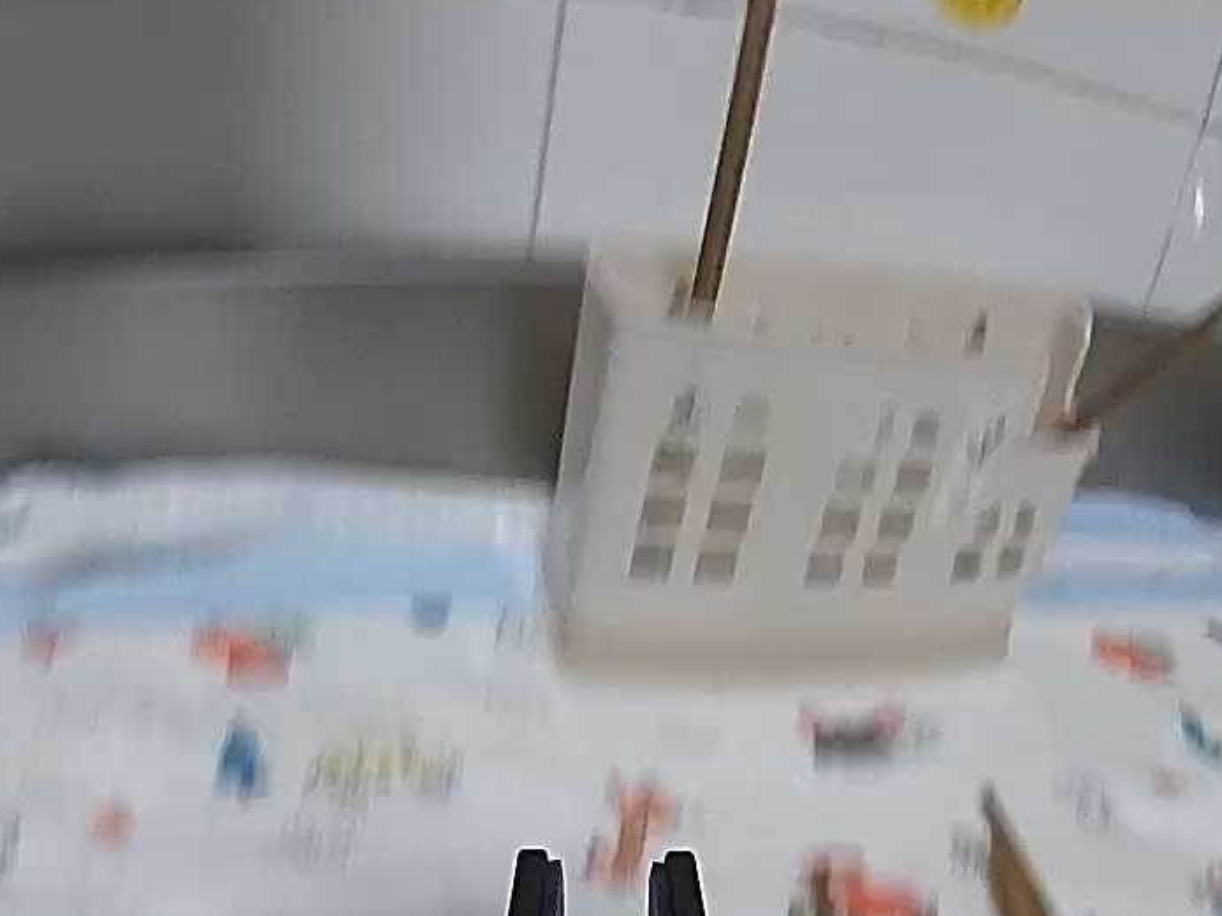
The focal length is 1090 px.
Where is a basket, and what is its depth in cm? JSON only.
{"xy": [813, 479], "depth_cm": 34.8}
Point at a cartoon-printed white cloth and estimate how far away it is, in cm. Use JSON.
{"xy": [99, 843], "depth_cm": 29.5}
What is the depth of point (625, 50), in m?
0.380
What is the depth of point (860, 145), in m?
0.426
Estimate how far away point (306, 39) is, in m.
0.348
